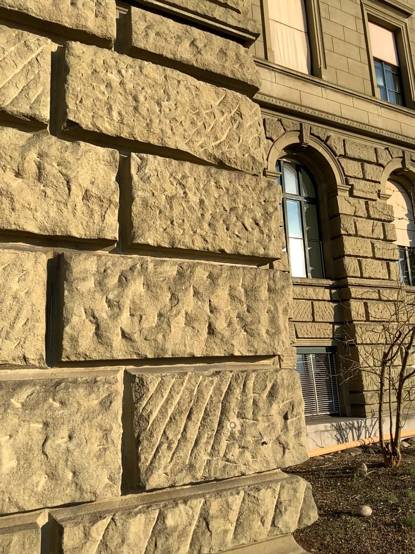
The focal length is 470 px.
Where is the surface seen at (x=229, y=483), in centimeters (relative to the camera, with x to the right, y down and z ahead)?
(9, 90, 207)

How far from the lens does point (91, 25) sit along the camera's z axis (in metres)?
2.22

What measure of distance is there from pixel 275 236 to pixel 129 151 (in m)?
0.86

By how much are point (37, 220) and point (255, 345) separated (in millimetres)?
1126

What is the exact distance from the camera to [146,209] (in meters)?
2.16

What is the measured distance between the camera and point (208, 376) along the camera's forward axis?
214 cm

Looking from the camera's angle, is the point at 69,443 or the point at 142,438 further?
the point at 142,438

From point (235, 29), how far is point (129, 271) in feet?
5.36

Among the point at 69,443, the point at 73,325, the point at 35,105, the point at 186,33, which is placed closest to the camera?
the point at 69,443

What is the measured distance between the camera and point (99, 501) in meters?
1.80

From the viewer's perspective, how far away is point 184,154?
2358 millimetres

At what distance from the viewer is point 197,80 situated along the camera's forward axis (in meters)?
2.51

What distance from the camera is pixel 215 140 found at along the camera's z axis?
8.16 ft

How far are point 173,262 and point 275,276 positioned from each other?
557 mm

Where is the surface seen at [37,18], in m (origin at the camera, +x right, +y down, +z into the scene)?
(-0.76, -1.16, 2.09)

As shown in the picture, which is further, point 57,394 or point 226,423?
point 226,423

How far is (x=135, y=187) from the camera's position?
7.06 ft

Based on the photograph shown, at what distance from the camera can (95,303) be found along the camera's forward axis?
1.93m

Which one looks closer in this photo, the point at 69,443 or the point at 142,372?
the point at 69,443

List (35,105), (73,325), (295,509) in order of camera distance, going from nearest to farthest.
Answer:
(73,325) → (35,105) → (295,509)

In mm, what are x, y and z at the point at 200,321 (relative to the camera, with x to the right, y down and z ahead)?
(-33, 198, 2143)

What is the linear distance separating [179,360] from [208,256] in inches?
20.0

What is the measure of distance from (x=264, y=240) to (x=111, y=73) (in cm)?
109
